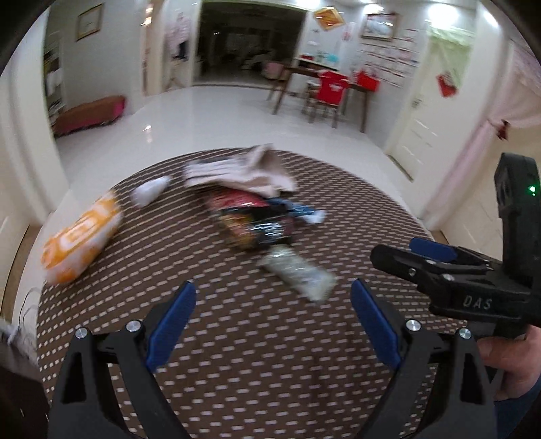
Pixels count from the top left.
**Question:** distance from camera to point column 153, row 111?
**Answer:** That's 2.35 m.

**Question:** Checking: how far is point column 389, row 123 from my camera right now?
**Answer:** Approximately 2.40 m.

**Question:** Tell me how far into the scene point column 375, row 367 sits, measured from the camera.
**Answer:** 0.15 m or so.

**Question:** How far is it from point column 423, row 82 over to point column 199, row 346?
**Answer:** Straight line: 3.19 m.

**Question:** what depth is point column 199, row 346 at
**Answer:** That's 0.15 m.

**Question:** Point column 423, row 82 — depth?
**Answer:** The depth is 1.67 m.

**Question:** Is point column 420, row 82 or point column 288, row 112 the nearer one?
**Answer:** Point column 420, row 82 is nearer.

